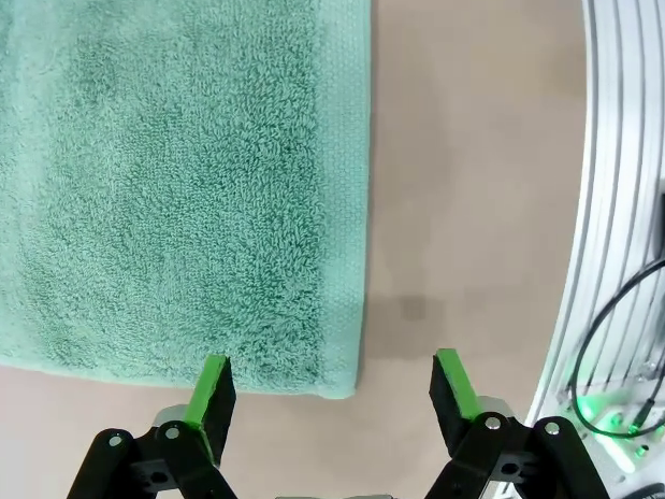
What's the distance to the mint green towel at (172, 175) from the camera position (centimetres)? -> about 14.0 cm
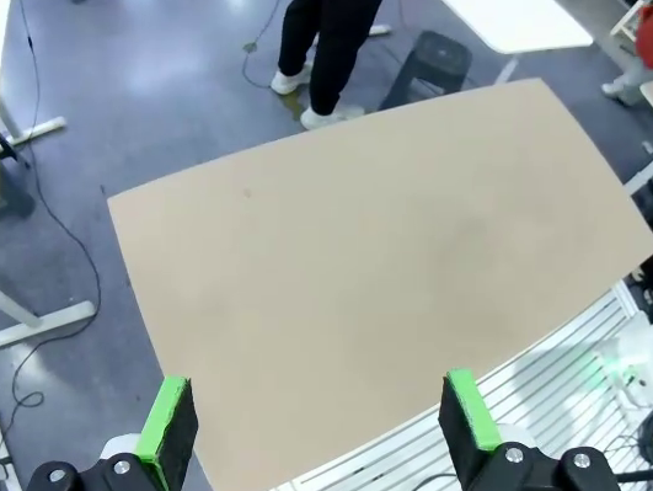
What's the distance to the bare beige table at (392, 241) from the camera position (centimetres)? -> about 84.0 cm
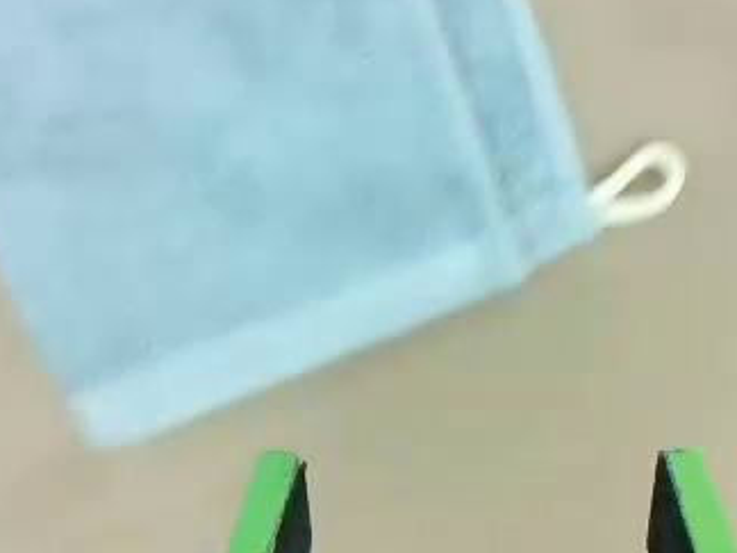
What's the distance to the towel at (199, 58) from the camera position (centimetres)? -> about 23.6 cm
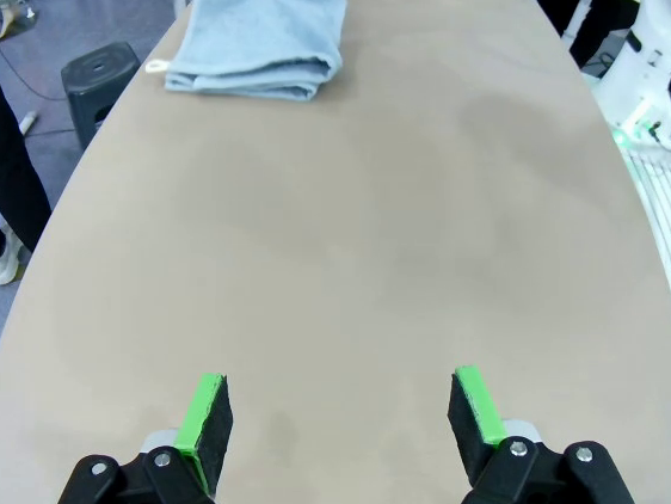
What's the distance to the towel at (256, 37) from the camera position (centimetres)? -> about 42.4 cm
